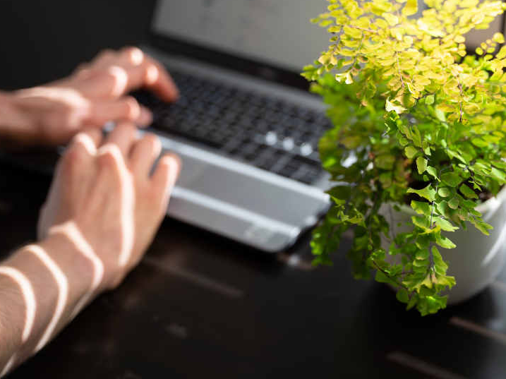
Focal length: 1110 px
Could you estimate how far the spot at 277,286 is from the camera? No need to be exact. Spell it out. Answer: one hundred seven centimetres
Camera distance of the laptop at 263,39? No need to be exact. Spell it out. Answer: one hundred thirty-four centimetres
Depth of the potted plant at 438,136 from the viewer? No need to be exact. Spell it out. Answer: ninety-one centimetres
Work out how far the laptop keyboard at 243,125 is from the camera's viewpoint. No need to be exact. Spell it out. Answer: one hundred twenty-five centimetres
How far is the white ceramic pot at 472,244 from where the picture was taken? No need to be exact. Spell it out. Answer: ninety-nine centimetres
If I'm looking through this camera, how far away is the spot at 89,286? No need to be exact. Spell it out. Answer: one hundred two centimetres
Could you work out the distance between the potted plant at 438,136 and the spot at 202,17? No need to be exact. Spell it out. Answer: fifty-six centimetres
